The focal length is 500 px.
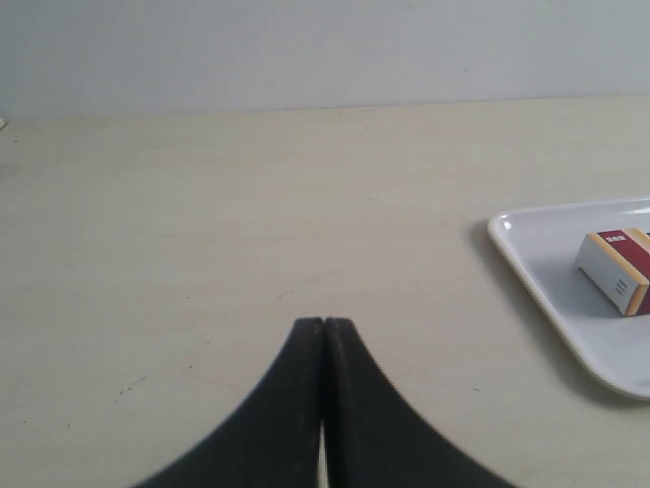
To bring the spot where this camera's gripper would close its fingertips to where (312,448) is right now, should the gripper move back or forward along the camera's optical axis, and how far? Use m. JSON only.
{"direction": "back", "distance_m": 0.052}

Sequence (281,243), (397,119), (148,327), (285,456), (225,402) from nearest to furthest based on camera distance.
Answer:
(285,456)
(225,402)
(148,327)
(281,243)
(397,119)

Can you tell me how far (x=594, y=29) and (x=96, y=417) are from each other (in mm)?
680

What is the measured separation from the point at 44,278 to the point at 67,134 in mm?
282

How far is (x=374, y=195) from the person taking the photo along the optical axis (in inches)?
19.46

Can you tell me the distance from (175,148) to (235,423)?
21.60 inches

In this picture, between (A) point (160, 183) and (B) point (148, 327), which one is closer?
(B) point (148, 327)

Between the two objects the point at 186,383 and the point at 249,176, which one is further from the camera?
the point at 249,176

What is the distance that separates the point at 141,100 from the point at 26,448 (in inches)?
18.76

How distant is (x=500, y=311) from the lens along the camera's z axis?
36.4 centimetres

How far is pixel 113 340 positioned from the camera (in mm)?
350

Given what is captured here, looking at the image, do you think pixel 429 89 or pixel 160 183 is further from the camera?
pixel 429 89

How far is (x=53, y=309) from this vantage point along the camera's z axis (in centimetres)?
37.6

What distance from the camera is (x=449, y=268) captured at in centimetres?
40.2

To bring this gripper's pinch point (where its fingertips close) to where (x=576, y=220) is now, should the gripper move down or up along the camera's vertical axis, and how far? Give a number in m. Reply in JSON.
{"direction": "up", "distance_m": 0.033}

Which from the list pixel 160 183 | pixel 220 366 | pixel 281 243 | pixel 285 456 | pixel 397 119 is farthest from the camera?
pixel 397 119

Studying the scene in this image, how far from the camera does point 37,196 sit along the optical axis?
506 mm

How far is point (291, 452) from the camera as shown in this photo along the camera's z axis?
6.5 cm

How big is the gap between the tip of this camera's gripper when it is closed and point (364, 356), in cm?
2.5

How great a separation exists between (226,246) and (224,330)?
0.097 m

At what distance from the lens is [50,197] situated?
50.4 centimetres

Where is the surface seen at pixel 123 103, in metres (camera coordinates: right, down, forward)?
(-0.262, -0.155, 0.661)

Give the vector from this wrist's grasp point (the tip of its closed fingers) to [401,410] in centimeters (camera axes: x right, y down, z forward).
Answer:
(1.1, -0.2, -4.1)

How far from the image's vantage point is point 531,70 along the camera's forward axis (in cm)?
66.1

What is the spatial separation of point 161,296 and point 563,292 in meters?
0.303

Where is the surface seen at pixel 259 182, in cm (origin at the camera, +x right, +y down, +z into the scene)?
(-6.6, -4.1, 51.9)

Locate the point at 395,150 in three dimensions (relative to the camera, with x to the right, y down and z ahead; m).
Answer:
(0.083, -0.081, 0.571)
